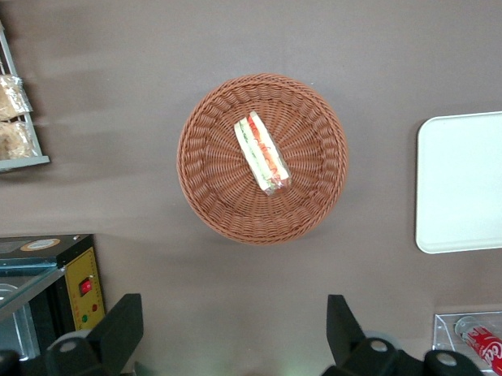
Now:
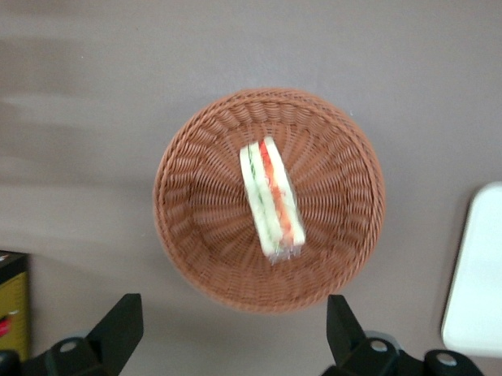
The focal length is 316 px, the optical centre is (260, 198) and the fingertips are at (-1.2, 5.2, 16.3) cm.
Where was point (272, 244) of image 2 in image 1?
[266, 181]
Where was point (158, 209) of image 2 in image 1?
[183, 178]
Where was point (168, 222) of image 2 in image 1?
[192, 188]
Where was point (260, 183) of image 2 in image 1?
[251, 144]
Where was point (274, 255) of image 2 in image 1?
[269, 189]
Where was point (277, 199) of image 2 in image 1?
[265, 152]
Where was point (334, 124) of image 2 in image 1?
[297, 92]
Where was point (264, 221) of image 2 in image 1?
[258, 168]
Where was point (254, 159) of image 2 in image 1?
[245, 129]
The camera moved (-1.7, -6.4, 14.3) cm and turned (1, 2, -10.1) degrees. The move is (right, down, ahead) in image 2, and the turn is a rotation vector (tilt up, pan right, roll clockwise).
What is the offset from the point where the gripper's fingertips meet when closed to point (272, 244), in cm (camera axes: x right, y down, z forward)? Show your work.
Match in image 1: (266, 181)
Lens distortion: small
Without the rotation = (266, 181) rotated by (-1, -2, 10.1) degrees = (257, 187)
Shift in y = 187 - 244 = -57 px
Pixels from centre = 187 - 198 = -11 px
Depth = (focal length * move down - pixels from centre * move ahead) / shift = (316 * (-6.4) - (-11) * 14.3) / (-57) = (-2022.4 - (-157.3)) / (-57) = -1865.1 / (-57) = 32.7 cm
Right of the camera = (x - centre x) * depth / focal length = (272 - 260) * 32.7 / 316 = 1.2 cm
Down from the camera = (y - centre y) * depth / focal length = (244 - 198) * 32.7 / 316 = 4.8 cm
From the fingertips = (right, down, depth) - fingertips = (1.2, 4.8, 32.7) - (-1.2, 5.2, 16.3) = (2.4, -0.4, 16.4) cm
Between the fingers? no
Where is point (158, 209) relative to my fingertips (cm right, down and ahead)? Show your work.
Match in image 1: (183, 178)
Lens distortion: small
Without the rotation = (183, 178) rotated by (-1, -2, 10.1) degrees = (176, 169)
Shift in y = 169 - 209 = -40 px
Pixels from centre = 169 - 198 = -29 px
Depth = (focal length * move down - pixels from centre * move ahead) / shift = (316 * (-6.4) - (-29) * 14.3) / (-40) = (-2022.4 - (-414.7)) / (-40) = -1607.7 / (-40) = 40.2 cm
Right of the camera = (x - centre x) * depth / focal length = (158 - 260) * 40.2 / 316 = -13.0 cm
Down from the camera = (y - centre y) * depth / focal length = (209 - 198) * 40.2 / 316 = 1.4 cm
From the fingertips = (right, down, depth) - fingertips = (-13.0, 1.4, 40.2) - (-1.2, 5.2, 16.3) = (-11.8, -3.8, 23.9) cm
Between the fingers? no
